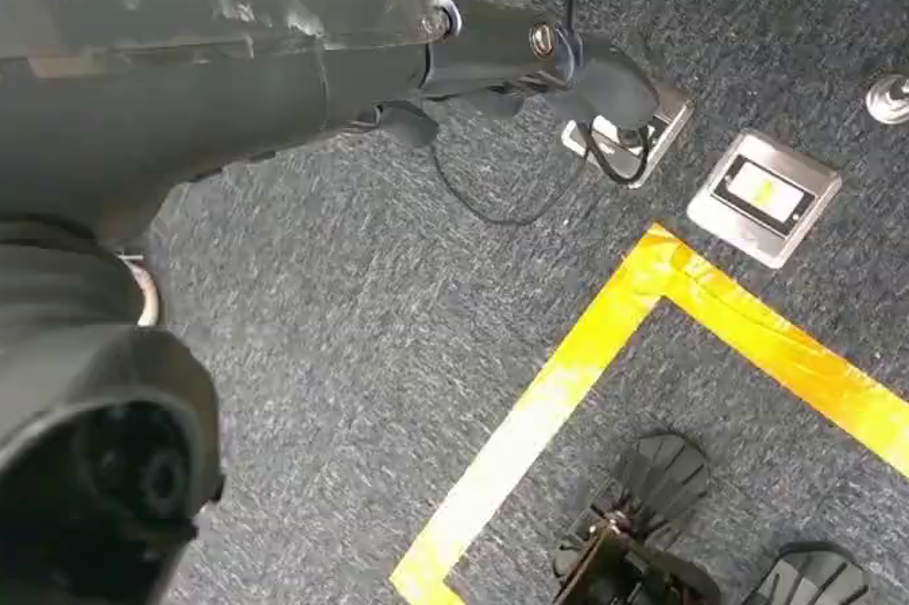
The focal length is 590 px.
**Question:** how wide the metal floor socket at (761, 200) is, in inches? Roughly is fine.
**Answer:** 5

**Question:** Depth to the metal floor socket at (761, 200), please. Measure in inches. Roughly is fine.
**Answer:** 25

